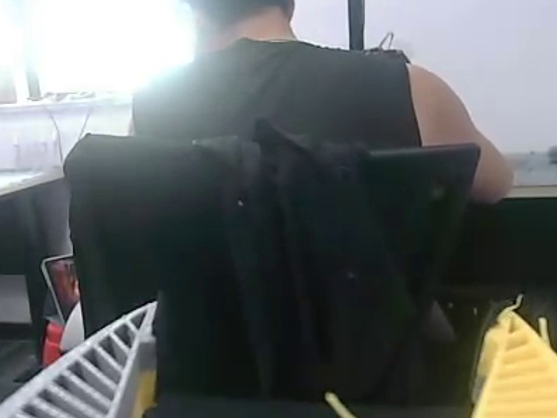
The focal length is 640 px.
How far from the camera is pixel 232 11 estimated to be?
89.6 cm

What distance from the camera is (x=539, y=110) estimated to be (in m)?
1.571

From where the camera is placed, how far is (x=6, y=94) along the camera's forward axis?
2.205 m

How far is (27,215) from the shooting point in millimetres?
1917

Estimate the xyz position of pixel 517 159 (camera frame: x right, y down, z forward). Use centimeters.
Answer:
(56.8, -12.0, 157.0)

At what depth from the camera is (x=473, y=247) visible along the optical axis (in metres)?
1.533

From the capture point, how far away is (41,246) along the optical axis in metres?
1.982

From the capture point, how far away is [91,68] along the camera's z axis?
6.993 ft

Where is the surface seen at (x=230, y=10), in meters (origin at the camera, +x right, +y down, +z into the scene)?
(-0.068, -0.282, 0.896)

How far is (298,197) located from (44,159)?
176.4 centimetres

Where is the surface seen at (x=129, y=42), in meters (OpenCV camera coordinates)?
(-0.498, -0.557, 2.092)

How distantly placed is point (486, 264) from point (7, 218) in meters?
1.366

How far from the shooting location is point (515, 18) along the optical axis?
155.7cm

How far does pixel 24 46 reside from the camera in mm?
2162
